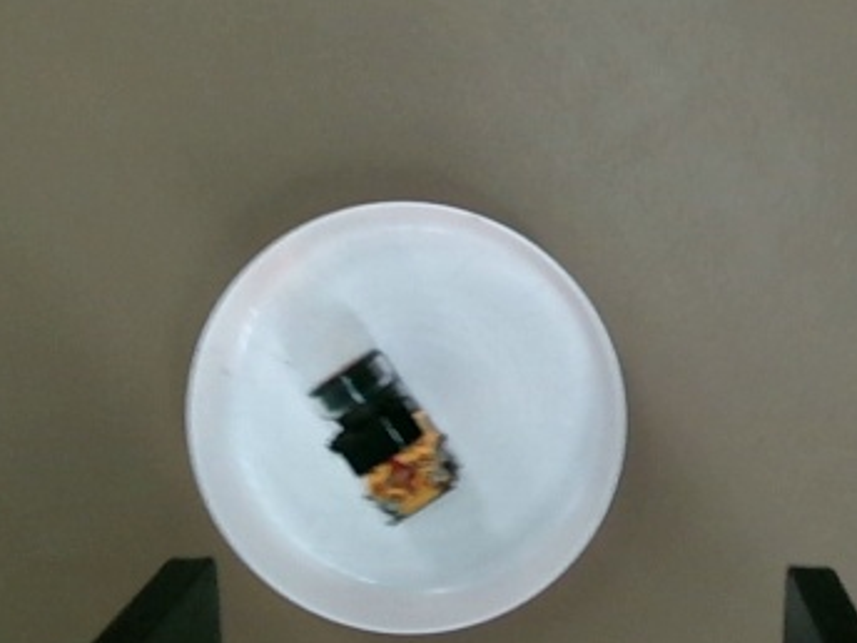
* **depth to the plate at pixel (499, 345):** 41.8 cm
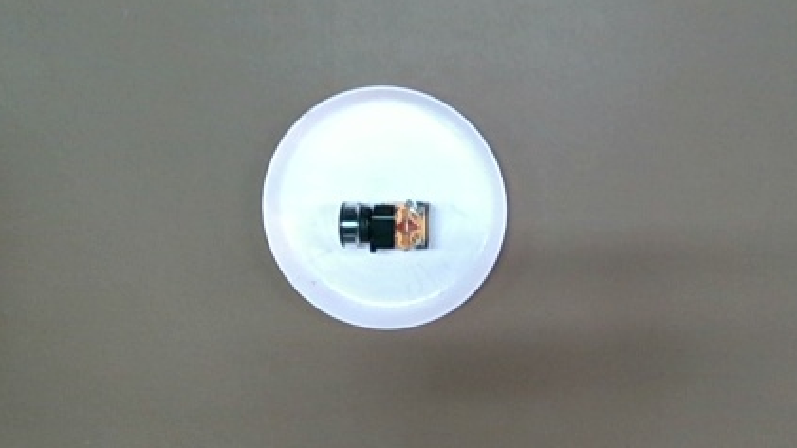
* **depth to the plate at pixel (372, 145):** 56.3 cm
